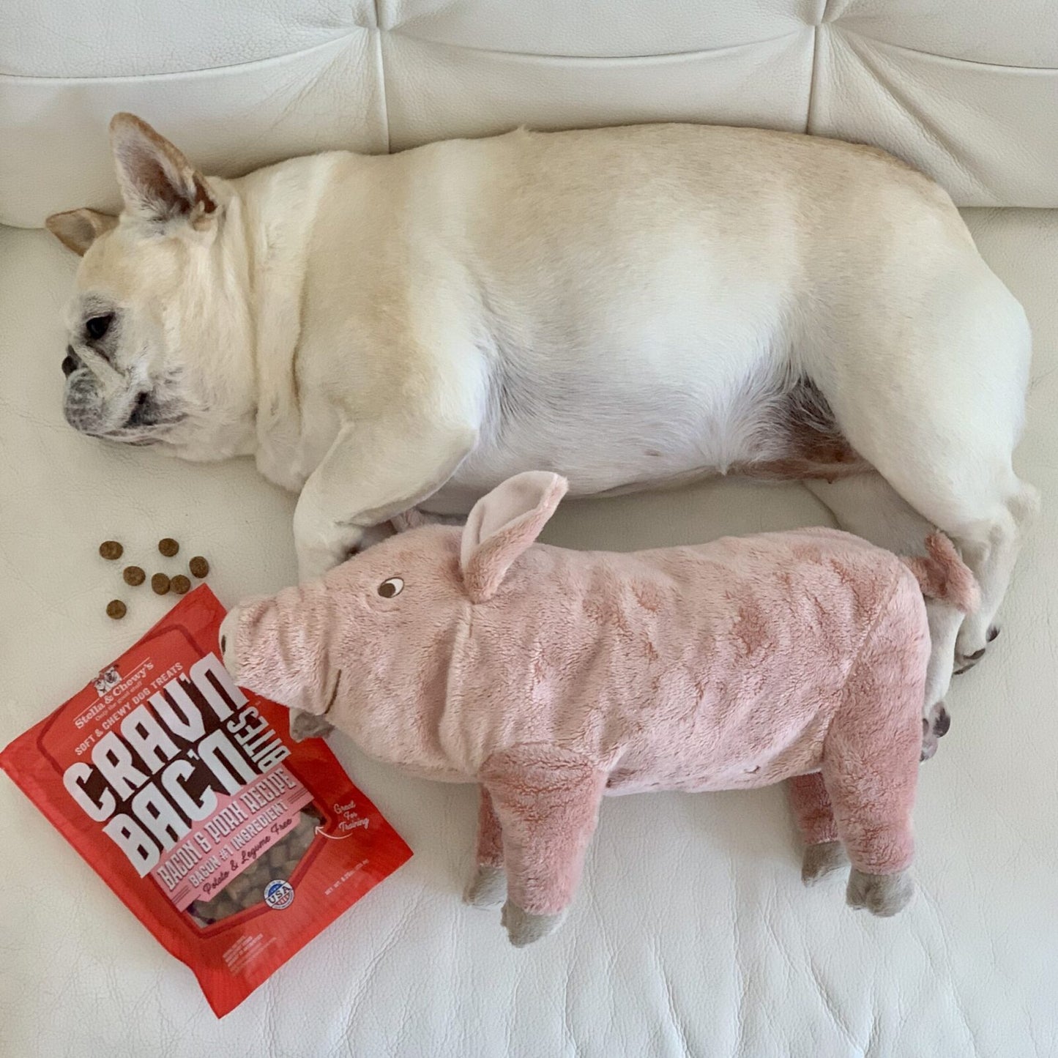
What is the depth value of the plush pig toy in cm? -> 65.2
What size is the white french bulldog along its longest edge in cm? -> 53.1
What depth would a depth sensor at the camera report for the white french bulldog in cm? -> 73.2
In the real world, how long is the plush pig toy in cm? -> 35.1
